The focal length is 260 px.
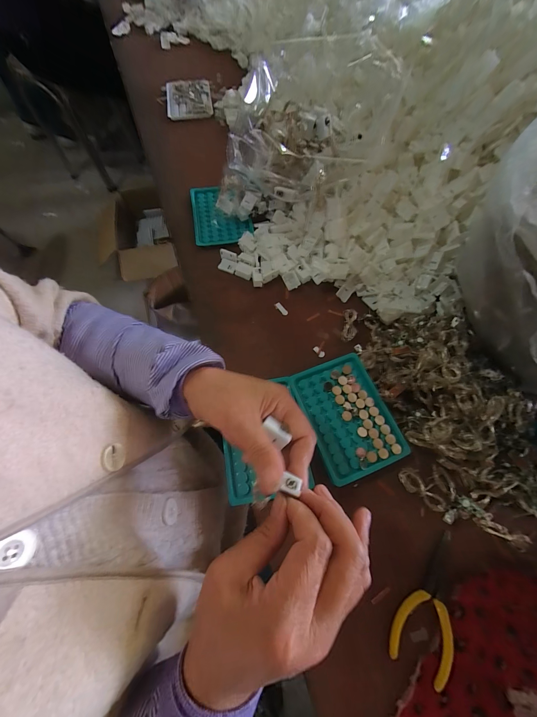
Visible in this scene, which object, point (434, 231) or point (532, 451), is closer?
point (532, 451)

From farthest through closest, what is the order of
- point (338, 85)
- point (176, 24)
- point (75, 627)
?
point (176, 24) → point (338, 85) → point (75, 627)

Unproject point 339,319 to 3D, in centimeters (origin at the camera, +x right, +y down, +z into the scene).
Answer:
(10.4, -5.7, 38.4)

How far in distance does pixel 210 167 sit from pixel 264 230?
469 mm

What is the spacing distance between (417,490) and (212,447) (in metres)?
0.289

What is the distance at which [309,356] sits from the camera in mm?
364

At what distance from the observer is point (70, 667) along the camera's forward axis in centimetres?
14.7

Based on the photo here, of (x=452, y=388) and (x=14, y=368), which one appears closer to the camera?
(x=14, y=368)

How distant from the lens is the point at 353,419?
1.006 ft

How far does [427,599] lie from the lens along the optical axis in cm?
25.7

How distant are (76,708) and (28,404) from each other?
0.570ft

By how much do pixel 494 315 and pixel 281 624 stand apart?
331 millimetres

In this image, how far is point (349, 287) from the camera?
0.396 metres

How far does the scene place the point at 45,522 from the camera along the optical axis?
175 millimetres

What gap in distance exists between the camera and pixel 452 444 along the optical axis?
0.929 feet

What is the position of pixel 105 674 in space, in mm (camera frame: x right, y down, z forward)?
(-99, 191, 159)

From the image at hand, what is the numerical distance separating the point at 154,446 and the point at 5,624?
14.6cm

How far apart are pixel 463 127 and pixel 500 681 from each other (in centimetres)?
60.5

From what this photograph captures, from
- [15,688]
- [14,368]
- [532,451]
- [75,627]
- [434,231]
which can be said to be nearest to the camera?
[15,688]

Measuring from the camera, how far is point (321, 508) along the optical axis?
18.3cm

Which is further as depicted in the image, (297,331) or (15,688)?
(297,331)

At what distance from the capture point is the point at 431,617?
253mm

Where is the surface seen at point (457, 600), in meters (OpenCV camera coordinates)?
(0.184, 0.235, 0.255)
